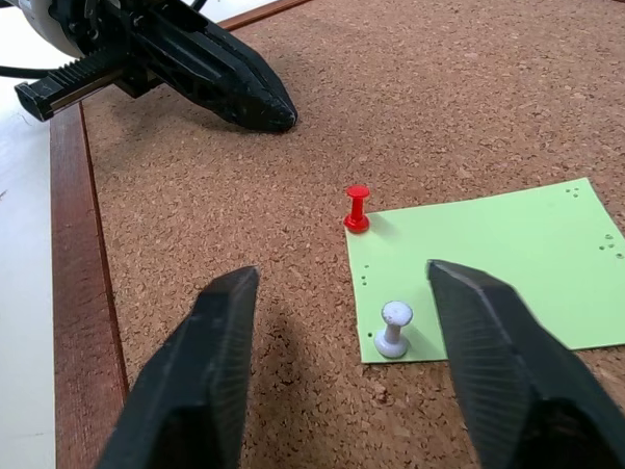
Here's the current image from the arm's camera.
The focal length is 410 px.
I want to know how far point (374, 467) is from the camera. Round it. Tell me briefly.
Answer: Estimated at 0.08 meters.
I want to know how far point (292, 421) is from the camera. Round it. Tell me briefly.
Answer: Estimated at 0.09 meters.
I want to know how far point (591, 270) is from the camera. Round it. Tell me briefly.
Answer: Estimated at 0.10 meters.
I want to know how far point (27, 329) is from the camera. Round it. Tell me briefly.
Answer: Estimated at 0.14 meters.
I want to know how far point (63, 24) is from the camera. Round it. Tell me briefly.
Answer: Estimated at 0.17 meters.
I want to know how far point (421, 371) is from the camera. Round it. Tell me briefly.
Answer: Estimated at 0.09 meters.
How far from the camera would you say point (71, 401) is? Round it. Tell me briefly.
Answer: It's 0.10 meters away.
Give an estimate of the distance between point (63, 24) and point (374, 467). Round it. Tell me briefly.
Answer: ~0.20 meters
